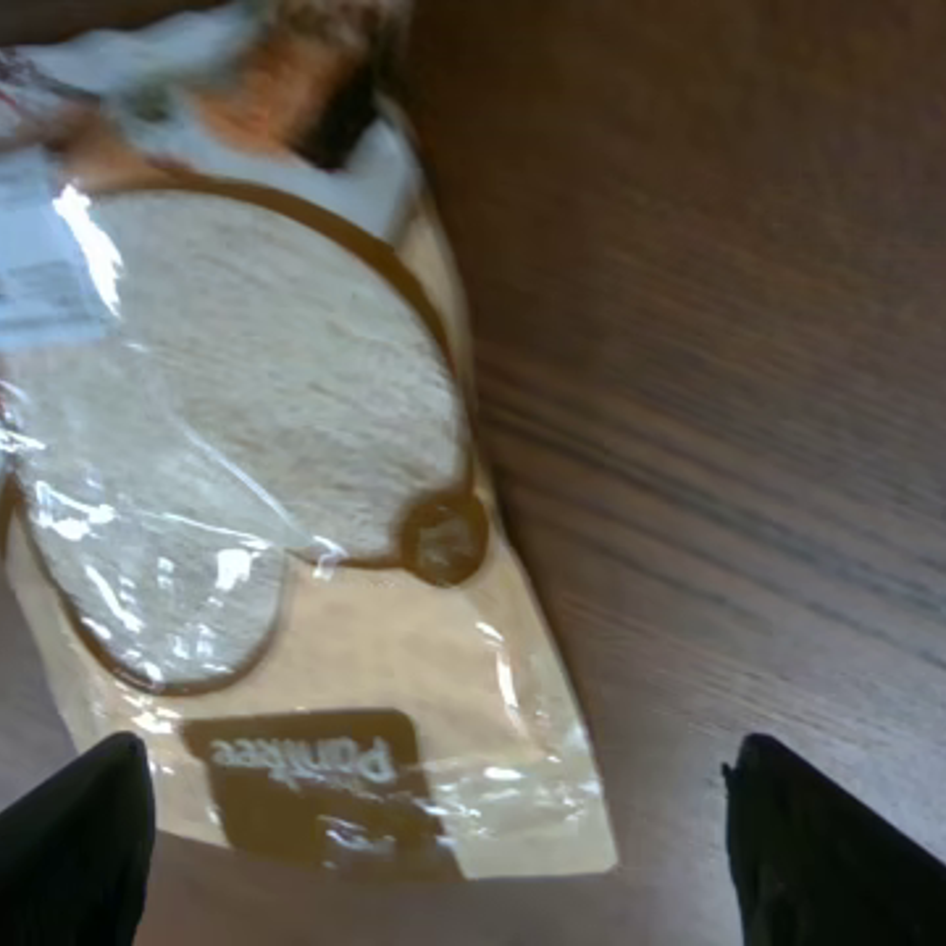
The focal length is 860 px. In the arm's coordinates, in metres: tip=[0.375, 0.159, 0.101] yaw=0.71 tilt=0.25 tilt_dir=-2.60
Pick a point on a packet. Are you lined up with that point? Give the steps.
Packet: pixel (287, 616)
Spot straight below the gripper: (550, 450)
Error right in the image: about -0.062 m
Error up in the image: about -0.047 m
Image right, in the arm's axes = (cos(yaw), sin(yaw)) = (cos(0.71), sin(0.71)) = (0.758, 0.652)
Image up, in the arm's axes = (-sin(yaw), cos(yaw)) = (-0.652, 0.758)
Move = error right * image right + error up * image up = -0.062 * (0.758, 0.652) + (-0.047) * (-0.652, 0.758) = (-0.016, -0.076) m
Goal = tip + move = (0.375, 0.159) + (-0.016, -0.076) = (0.359, 0.083) m
Distance to move = sqrt((-0.016)^2 + (-0.076)^2) = 0.078 m
Lined up (within 0.02 m)? 0.078 >= 0.02, so no
